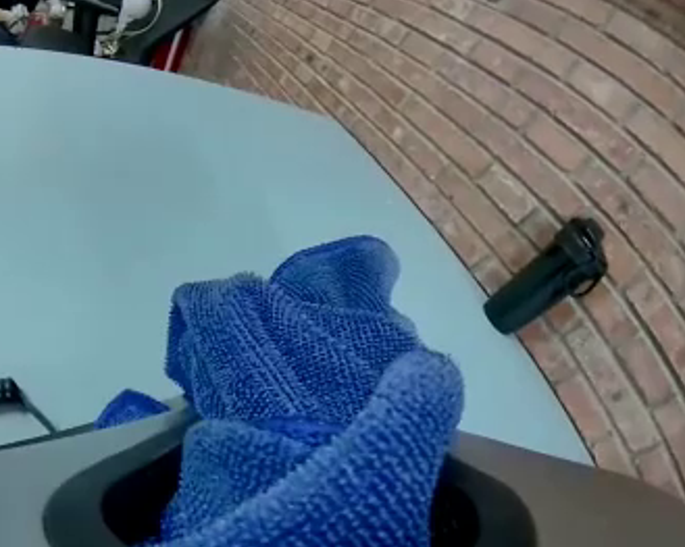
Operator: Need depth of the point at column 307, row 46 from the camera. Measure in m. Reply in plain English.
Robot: The range from the camera to the point at column 307, row 46 is 0.857 m.
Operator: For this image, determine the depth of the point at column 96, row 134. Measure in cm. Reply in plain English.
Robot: The range from the camera to the point at column 96, row 134 is 27.4 cm.
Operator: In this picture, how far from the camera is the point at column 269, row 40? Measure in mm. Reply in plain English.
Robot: Measured from the camera, the point at column 269, row 40 is 997 mm away.
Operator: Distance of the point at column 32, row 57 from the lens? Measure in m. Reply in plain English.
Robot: From the lens, the point at column 32, row 57 is about 0.283 m away.
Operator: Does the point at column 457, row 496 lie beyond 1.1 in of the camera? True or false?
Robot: True.
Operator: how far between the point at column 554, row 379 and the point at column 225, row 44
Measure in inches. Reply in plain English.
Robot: The point at column 554, row 379 and the point at column 225, row 44 are 69.8 in apart.
